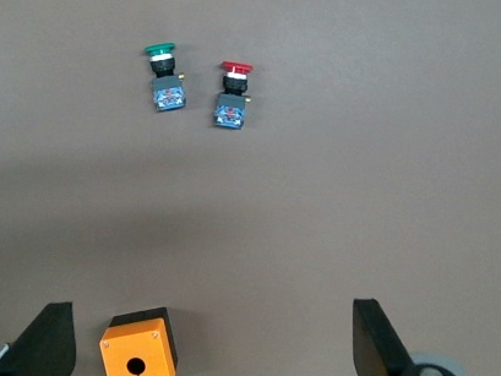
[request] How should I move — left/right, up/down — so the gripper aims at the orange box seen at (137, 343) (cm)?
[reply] left: 11.2, down: 22.6
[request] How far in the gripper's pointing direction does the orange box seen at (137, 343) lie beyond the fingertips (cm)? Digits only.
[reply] 36.5
